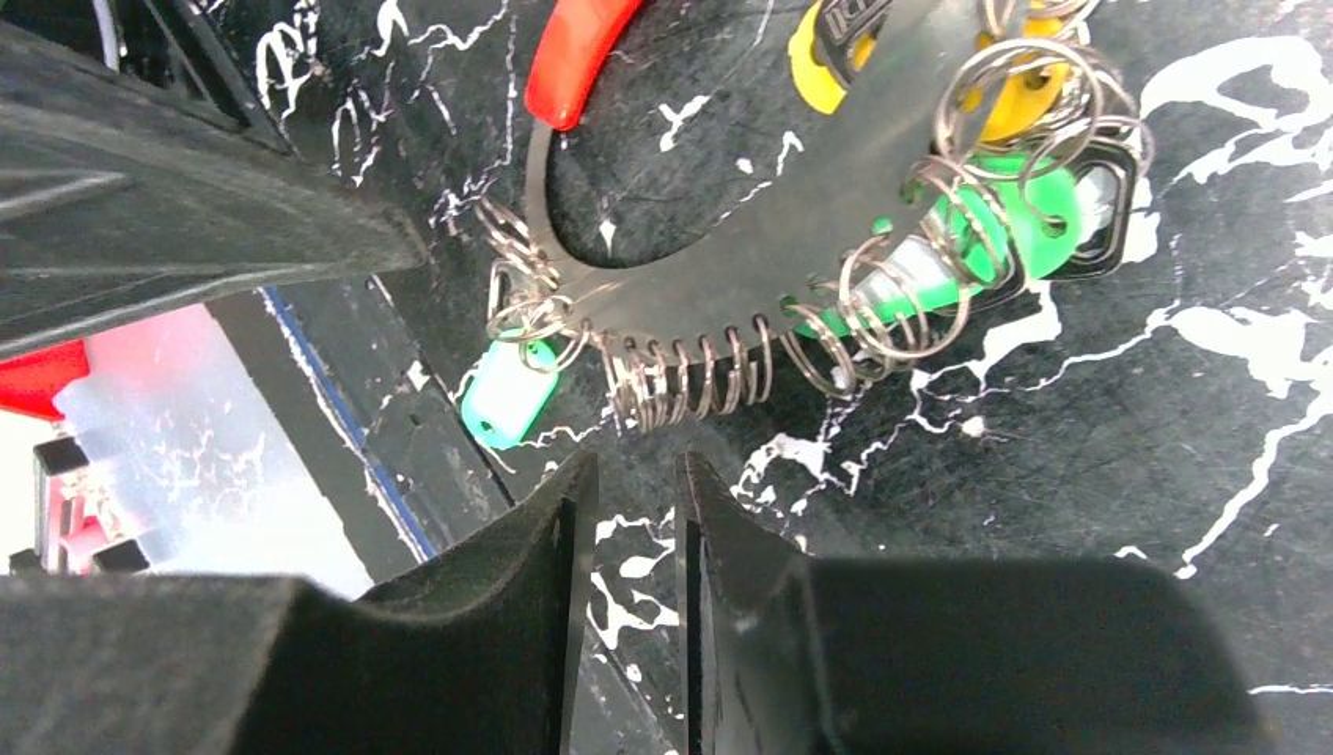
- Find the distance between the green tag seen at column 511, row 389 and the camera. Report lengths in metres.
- 0.208 m
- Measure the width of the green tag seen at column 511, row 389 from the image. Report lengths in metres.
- 0.024 m
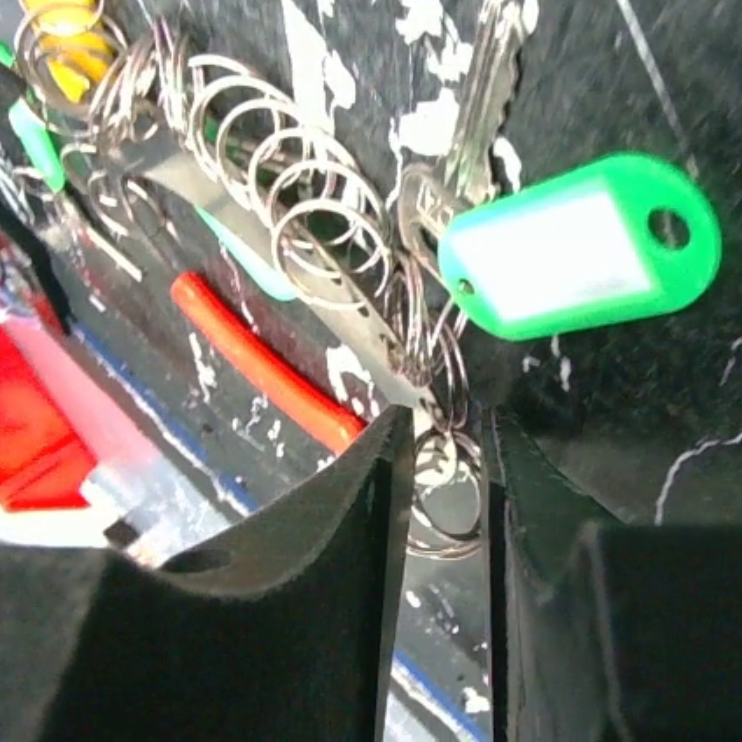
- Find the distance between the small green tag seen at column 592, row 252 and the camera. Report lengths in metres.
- 0.103 m
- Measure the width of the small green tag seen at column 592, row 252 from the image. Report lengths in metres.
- 0.022 m
